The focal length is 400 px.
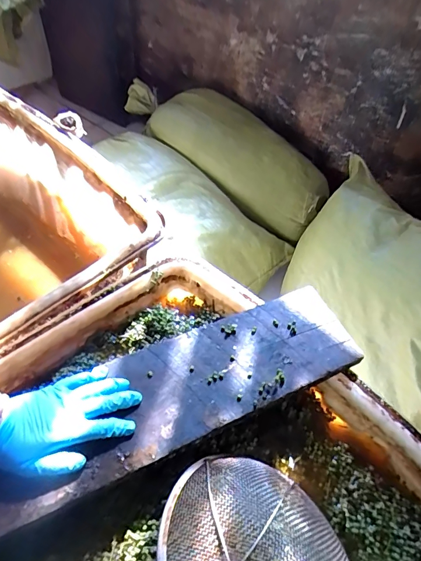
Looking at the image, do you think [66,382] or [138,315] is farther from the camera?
[138,315]

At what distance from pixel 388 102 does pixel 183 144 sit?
57.6 cm

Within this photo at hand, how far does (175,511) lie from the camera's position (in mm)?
431

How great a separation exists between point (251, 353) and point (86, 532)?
0.966 ft

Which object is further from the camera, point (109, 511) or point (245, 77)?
point (245, 77)

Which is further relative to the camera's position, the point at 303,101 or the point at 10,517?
the point at 303,101

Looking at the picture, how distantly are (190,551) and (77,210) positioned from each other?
0.829 meters

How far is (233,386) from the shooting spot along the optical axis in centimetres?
52.5

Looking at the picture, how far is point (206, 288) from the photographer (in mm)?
664

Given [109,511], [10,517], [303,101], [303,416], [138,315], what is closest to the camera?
[10,517]

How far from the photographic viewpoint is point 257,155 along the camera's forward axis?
3.798 ft

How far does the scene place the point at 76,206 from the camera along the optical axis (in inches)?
39.64

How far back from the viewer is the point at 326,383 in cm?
59.4

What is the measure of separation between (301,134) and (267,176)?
17.8 cm

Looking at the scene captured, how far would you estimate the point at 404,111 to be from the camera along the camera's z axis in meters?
1.112

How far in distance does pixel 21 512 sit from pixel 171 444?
6.65 inches

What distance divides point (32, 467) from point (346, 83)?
43.87 inches

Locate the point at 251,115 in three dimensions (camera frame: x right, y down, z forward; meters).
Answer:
(0.123, -0.491, 1.183)

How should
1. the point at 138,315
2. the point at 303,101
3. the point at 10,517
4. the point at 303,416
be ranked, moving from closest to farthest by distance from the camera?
the point at 10,517, the point at 303,416, the point at 138,315, the point at 303,101

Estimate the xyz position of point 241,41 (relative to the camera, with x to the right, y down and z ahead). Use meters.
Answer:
(0.083, -0.647, 1.073)

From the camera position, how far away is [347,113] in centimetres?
108.5

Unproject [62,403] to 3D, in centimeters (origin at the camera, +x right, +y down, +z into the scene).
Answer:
(-17.1, 14.3, 46.0)

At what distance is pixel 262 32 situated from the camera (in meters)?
1.023
